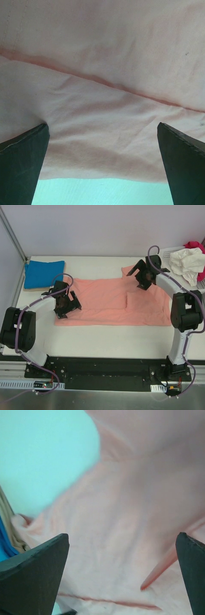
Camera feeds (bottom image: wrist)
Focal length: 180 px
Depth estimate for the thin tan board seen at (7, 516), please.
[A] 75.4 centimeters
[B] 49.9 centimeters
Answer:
B
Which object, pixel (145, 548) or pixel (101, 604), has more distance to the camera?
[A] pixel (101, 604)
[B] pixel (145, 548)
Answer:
A
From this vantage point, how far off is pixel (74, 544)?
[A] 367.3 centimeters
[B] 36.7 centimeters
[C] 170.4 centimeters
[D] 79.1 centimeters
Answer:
B
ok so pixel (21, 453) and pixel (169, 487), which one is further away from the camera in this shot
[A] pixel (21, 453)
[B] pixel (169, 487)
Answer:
A
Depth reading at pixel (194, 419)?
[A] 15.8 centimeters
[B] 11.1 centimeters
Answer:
A
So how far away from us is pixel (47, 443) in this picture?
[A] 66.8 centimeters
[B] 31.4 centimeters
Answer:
B
